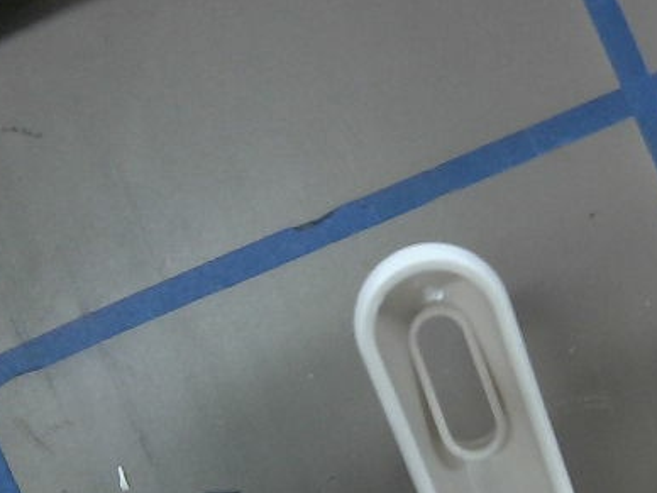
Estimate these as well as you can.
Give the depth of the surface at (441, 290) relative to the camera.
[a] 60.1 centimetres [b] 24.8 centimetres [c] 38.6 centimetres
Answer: [b] 24.8 centimetres
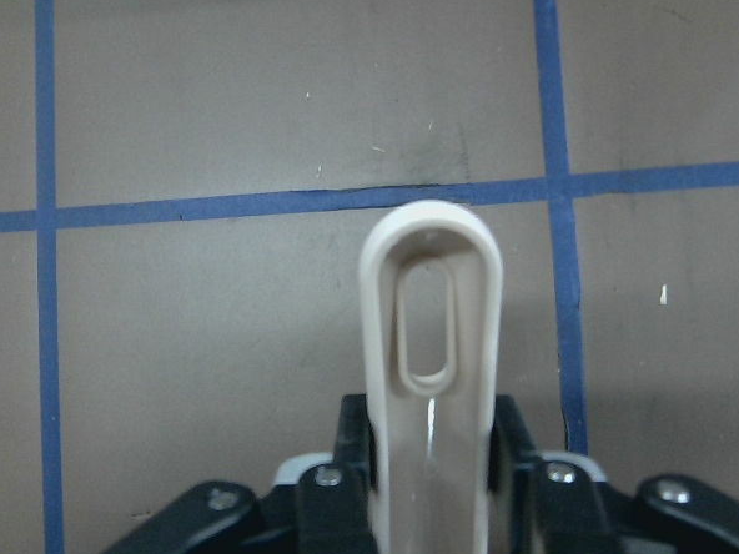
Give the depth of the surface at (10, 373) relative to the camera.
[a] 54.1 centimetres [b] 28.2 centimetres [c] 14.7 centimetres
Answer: [b] 28.2 centimetres
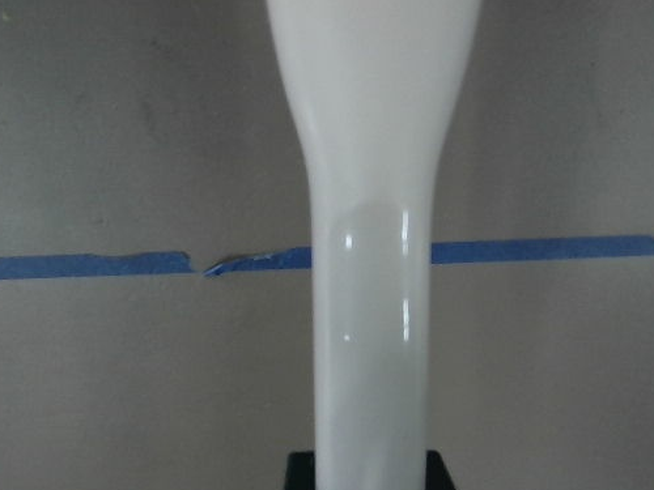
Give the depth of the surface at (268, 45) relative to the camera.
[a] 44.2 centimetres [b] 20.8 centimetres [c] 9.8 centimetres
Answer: [b] 20.8 centimetres
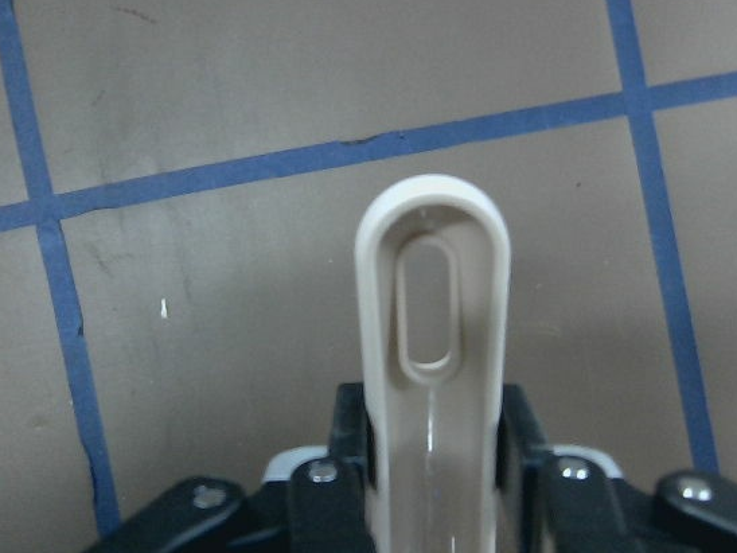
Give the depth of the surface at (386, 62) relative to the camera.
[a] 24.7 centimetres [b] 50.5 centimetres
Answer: [a] 24.7 centimetres
